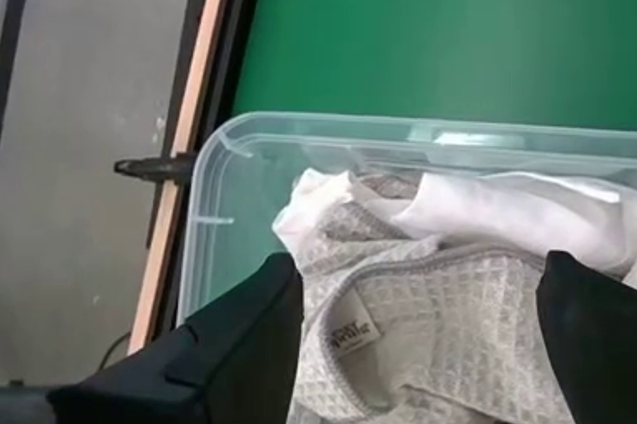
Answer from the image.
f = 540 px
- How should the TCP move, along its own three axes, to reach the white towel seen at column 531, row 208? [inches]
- right 2.3 in, down 1.2 in and forward 4.5 in
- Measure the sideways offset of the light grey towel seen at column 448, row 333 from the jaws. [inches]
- right 0.9 in
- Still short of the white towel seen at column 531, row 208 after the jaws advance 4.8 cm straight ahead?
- yes
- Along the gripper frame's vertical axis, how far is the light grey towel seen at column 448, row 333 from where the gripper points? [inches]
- down 3.0 in
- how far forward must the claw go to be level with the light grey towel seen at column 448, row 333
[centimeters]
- ~9.2 cm
